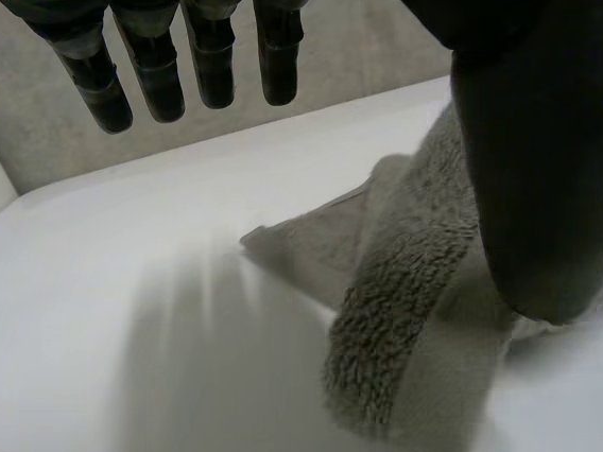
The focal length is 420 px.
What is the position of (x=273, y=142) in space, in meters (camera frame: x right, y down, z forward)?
(-0.037, -0.108, 0.544)

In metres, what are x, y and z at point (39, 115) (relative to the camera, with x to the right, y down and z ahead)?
(-0.376, -0.160, 0.592)

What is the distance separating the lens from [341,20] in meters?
0.634

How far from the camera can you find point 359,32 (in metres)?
0.646

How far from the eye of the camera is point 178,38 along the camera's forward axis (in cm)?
59.0

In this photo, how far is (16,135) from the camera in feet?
1.951

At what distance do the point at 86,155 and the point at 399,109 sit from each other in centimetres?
46.3

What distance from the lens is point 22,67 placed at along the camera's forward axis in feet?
1.857

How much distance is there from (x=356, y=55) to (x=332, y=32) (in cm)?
5.1

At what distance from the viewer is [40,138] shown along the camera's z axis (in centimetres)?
60.3

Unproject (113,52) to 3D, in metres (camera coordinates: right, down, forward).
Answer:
(-0.264, -0.243, 0.583)

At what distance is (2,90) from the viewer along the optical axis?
0.571 m

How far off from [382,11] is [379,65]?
76 mm

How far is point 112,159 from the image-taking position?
63.5 centimetres

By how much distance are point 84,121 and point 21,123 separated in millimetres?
85

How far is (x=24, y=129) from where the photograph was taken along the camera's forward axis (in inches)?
23.42

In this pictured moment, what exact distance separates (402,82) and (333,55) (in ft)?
0.411

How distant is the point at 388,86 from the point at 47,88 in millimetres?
512
